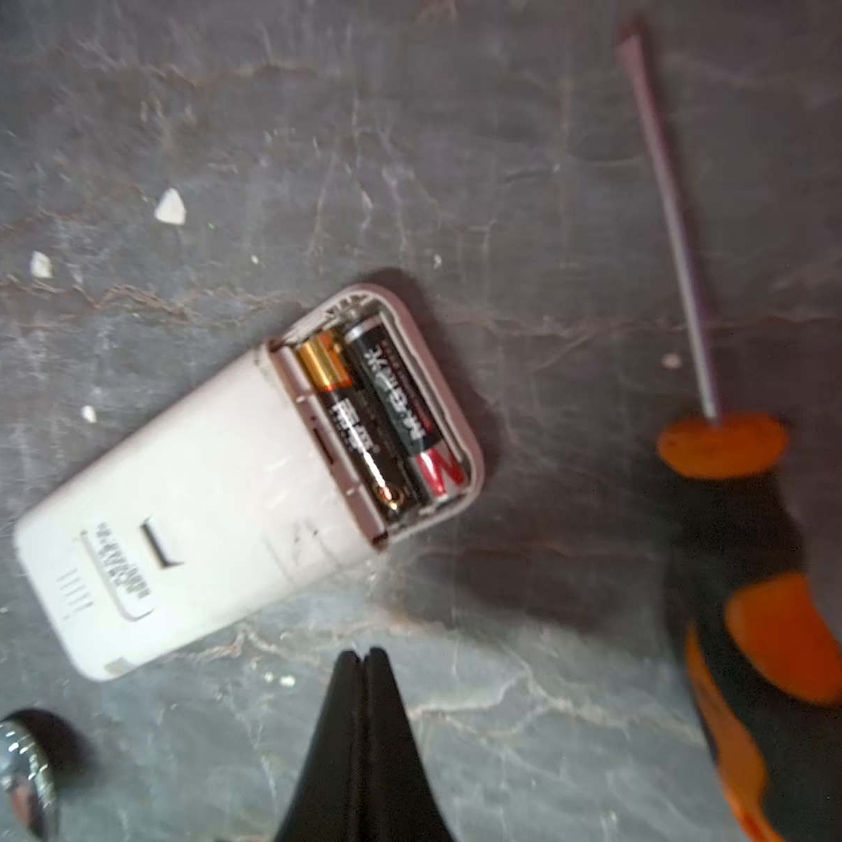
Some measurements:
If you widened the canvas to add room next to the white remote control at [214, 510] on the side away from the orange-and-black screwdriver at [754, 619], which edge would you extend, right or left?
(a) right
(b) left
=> b
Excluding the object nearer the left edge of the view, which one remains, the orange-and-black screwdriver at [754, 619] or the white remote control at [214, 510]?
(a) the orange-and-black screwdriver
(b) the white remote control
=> a
